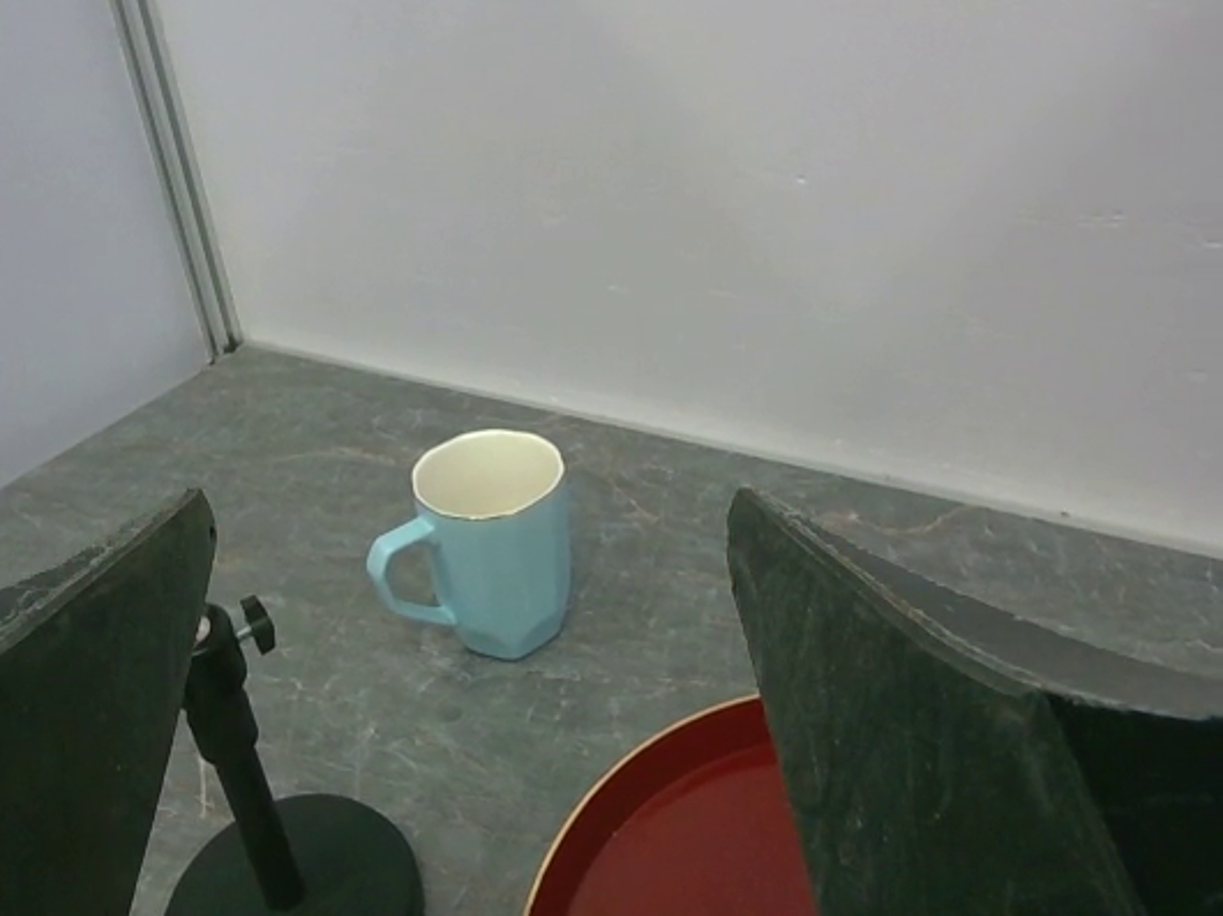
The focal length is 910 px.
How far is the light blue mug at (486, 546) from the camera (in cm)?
49.8
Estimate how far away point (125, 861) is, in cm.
11.2
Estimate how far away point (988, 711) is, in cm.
7.4
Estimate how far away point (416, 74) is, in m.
0.716
